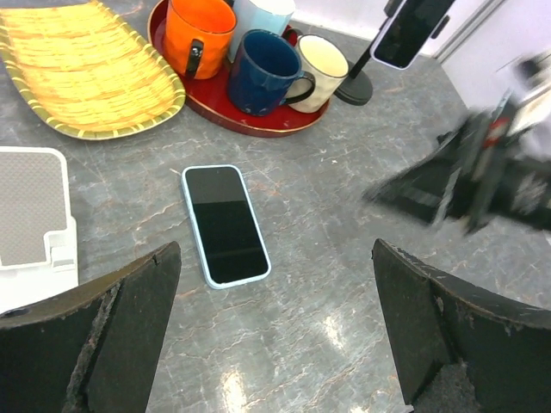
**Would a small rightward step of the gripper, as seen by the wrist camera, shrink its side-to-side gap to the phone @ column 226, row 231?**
no

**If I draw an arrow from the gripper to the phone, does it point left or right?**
left

